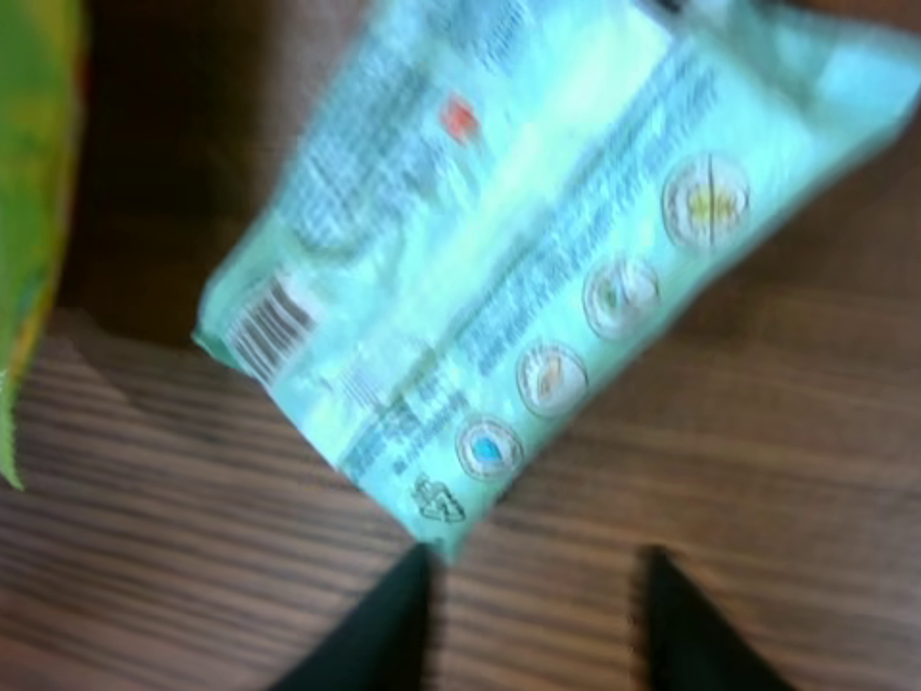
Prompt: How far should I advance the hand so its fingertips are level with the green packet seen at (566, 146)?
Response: Looks like 1.2 in.

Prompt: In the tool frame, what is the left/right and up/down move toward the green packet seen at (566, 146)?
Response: It's 0.2 in right and 2.3 in up.

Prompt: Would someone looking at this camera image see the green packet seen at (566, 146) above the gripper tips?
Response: Yes.

